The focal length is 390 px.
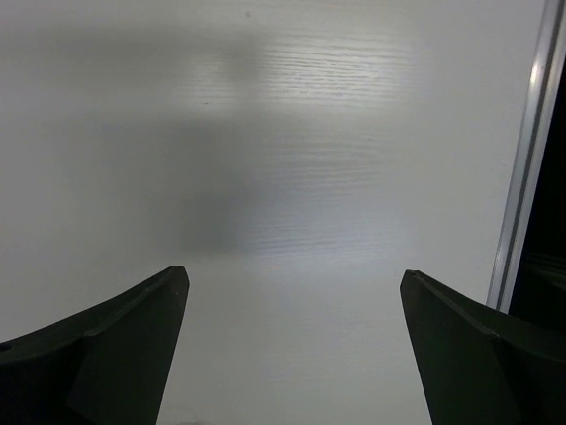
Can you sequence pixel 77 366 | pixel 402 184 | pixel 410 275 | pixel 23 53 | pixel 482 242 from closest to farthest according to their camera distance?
pixel 77 366 < pixel 410 275 < pixel 23 53 < pixel 402 184 < pixel 482 242

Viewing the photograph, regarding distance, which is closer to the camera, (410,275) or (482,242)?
(410,275)

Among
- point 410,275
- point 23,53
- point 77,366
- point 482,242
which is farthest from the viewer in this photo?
point 482,242

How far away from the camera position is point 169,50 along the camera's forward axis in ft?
0.82

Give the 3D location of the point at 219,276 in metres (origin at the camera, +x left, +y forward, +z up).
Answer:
(0.050, 0.308, -0.051)

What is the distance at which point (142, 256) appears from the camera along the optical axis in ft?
0.97

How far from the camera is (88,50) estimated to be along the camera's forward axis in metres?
0.25

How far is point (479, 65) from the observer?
0.889ft

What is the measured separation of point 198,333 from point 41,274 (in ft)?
0.41

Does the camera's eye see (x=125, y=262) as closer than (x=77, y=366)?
No

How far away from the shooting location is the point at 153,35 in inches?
9.72

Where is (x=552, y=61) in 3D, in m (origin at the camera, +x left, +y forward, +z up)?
(-0.196, 0.274, 0.109)

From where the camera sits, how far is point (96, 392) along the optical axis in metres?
0.08

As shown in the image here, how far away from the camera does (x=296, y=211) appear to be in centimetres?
29.5

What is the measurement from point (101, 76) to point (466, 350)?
0.843 feet

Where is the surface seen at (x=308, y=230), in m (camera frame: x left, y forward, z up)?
(-0.020, 0.301, -0.014)

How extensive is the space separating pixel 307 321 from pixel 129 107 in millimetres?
214

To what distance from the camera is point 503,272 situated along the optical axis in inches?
13.05

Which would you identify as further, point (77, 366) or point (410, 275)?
point (410, 275)

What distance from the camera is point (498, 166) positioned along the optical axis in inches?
11.73

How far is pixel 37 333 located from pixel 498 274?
1.138 feet

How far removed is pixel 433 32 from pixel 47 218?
29.8 centimetres

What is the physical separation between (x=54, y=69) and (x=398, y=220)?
259mm
